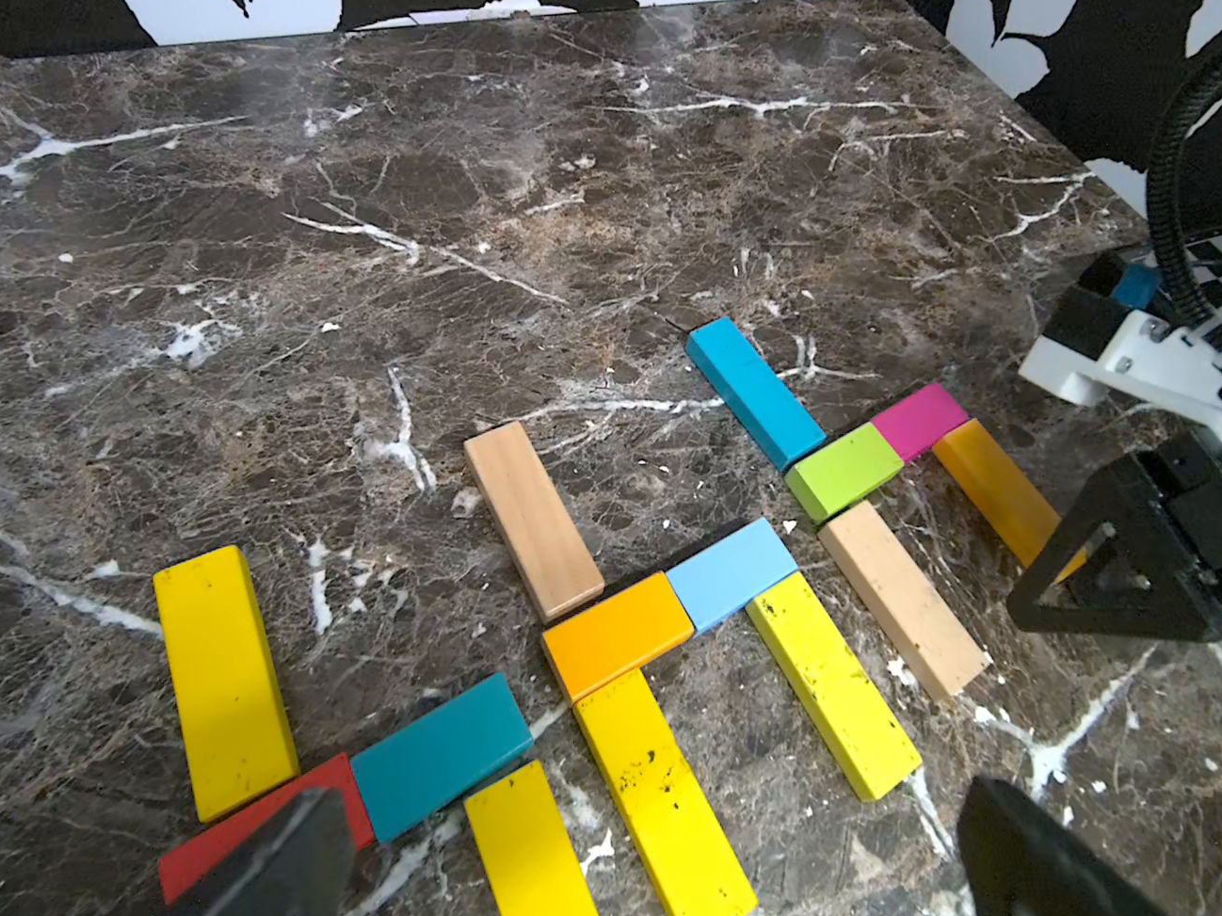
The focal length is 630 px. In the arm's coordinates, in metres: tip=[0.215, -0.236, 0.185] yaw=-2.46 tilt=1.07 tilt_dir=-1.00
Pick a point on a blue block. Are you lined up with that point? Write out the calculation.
Blue block: pixel (751, 392)
Where the gripper would land if lowered vertically: (558, 864)
Offset right in the picture ~ 0.091 m
Offset up in the picture ~ 0.209 m
Picture right, in the arm's axes = (cos(yaw), sin(yaw)) = (cos(-2.46), sin(-2.46)) = (-0.777, -0.630)
Picture up, in the arm's axes = (-sin(yaw), cos(yaw)) = (0.630, -0.777)
Move = offset right * picture right + offset up * picture up = 0.091 * (-0.777, -0.630) + 0.209 * (0.630, -0.777) = (0.061, -0.220) m
New position = tip + move = (0.215, -0.236) + (0.061, -0.220) = (0.276, -0.456) m
Length of the move = sqrt(0.061**2 + (-0.220)**2) = 0.228 m
Lined up (within 0.02 m)? 0.228 >= 0.02, so no
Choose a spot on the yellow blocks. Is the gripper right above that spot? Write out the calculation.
Yellow blocks: pixel (662, 801)
Where the gripper would land if lowered vertically: (558, 864)
Offset right in the picture ~ 0.038 m
Offset up in the picture ~ 0.020 m
Picture right, in the arm's axes = (cos(yaw), sin(yaw)) = (cos(-2.46), sin(-2.46)) = (-0.777, -0.630)
Picture up, in the arm's axes = (-sin(yaw), cos(yaw)) = (0.630, -0.777)
Move = offset right * picture right + offset up * picture up = 0.038 * (-0.777, -0.630) + 0.020 * (0.630, -0.777) = (-0.017, -0.039) m
New position = tip + move = (0.215, -0.236) + (-0.017, -0.039) = (0.198, -0.275) m
Length of the move = sqrt((-0.017)**2 + (-0.039)**2) = 0.043 m
Lined up (within 0.02 m)? 0.043 >= 0.02, so no
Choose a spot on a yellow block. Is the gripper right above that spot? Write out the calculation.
Yellow block: pixel (224, 676)
Where the gripper would land if lowered vertically: (558, 864)
Offset right in the picture ~ -0.127 m
Offset up in the picture ~ 0.055 m
Picture right, in the arm's axes = (cos(yaw), sin(yaw)) = (cos(-2.46), sin(-2.46)) = (-0.777, -0.630)
Picture up, in the arm's axes = (-sin(yaw), cos(yaw)) = (0.630, -0.777)
Move = offset right * picture right + offset up * picture up = -0.127 * (-0.777, -0.630) + 0.055 * (0.630, -0.777) = (0.133, 0.037) m
New position = tip + move = (0.215, -0.236) + (0.133, 0.037) = (0.348, -0.199) m
Length of the move = sqrt(0.133**2 + 0.037**2) = 0.138 m
Lined up (within 0.02 m)? 0.138 >= 0.02, so no
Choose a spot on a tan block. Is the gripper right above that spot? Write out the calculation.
Tan block: pixel (531, 528)
Where the gripper would land if lowered vertically: (558, 864)
Offset right in the picture ~ -0.021 m
Offset up in the picture ~ 0.121 m
Picture right, in the arm's axes = (cos(yaw), sin(yaw)) = (cos(-2.46), sin(-2.46)) = (-0.777, -0.630)
Picture up, in the arm's axes = (-sin(yaw), cos(yaw)) = (0.630, -0.777)
Move = offset right * picture right + offset up * picture up = -0.021 * (-0.777, -0.630) + 0.121 * (0.630, -0.777) = (0.093, -0.081) m
New position = tip + move = (0.215, -0.236) + (0.093, -0.081) = (0.308, -0.317) m
Length of the move = sqrt(0.093**2 + (-0.081)**2) = 0.123 m
Lined up (within 0.02 m)? 0.123 >= 0.02, so no
